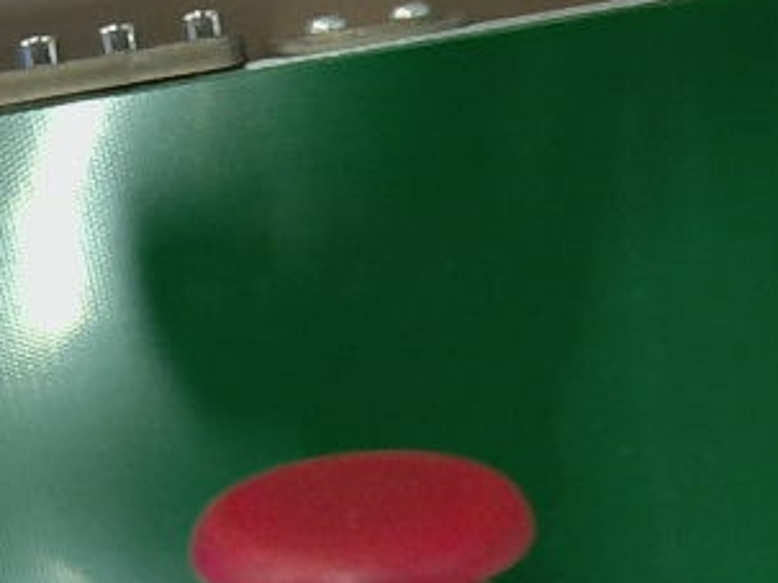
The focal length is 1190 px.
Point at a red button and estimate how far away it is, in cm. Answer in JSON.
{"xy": [360, 543], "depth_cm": 14.0}
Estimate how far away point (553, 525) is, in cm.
22.4
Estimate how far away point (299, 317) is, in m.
0.213
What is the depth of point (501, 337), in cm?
21.5
